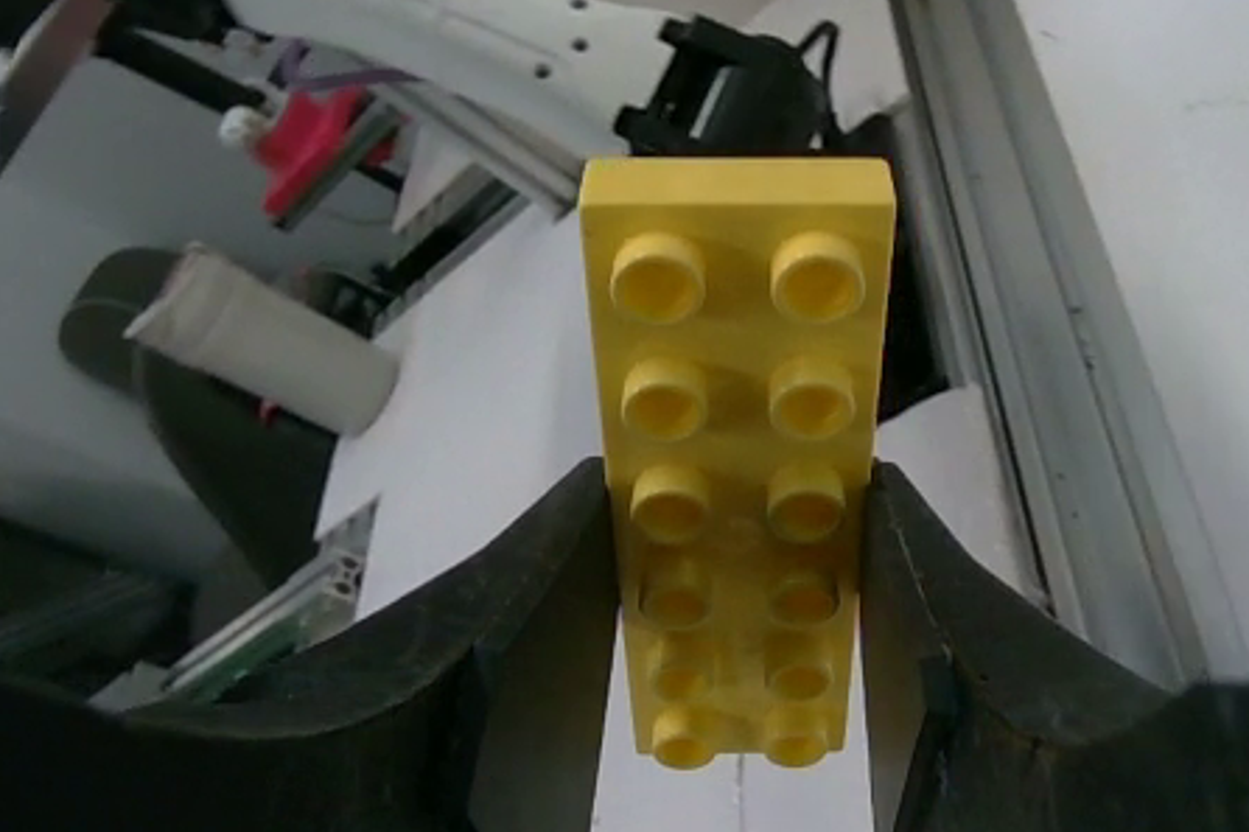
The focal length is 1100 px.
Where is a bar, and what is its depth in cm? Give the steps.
Position in the image: (732, 491)
Opposite edges: (606, 460), (872, 460)
Apparent size = 872 - 606 = 266 px
True size ≈ 3.1 cm
Depth = focal length · true size / apparent size = 1100 · 3.1 / 266 = 12.8 cm
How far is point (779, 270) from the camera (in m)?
0.109
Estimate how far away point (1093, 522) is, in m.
0.409
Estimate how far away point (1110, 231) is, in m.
0.469
